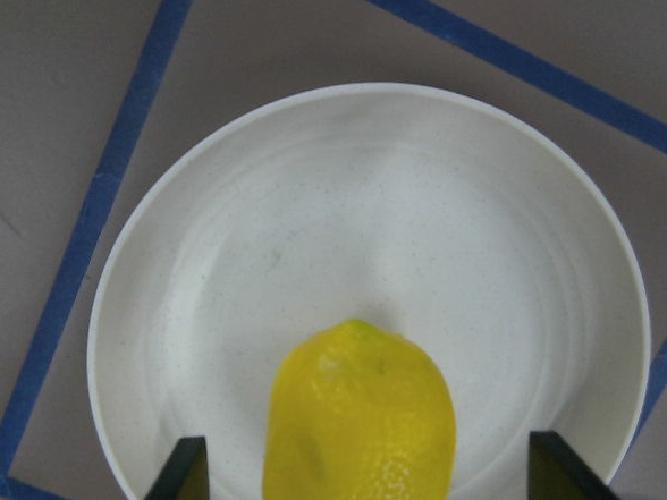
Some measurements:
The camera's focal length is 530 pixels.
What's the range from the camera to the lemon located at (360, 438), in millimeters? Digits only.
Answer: 148
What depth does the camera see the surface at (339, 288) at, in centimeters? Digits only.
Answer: 20.3
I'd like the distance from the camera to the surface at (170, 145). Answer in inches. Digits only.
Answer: 7.7
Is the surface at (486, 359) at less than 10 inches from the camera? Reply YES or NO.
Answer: YES
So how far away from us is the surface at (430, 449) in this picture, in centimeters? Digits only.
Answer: 15.2
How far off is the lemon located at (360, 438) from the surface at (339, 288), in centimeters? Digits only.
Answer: 6.7
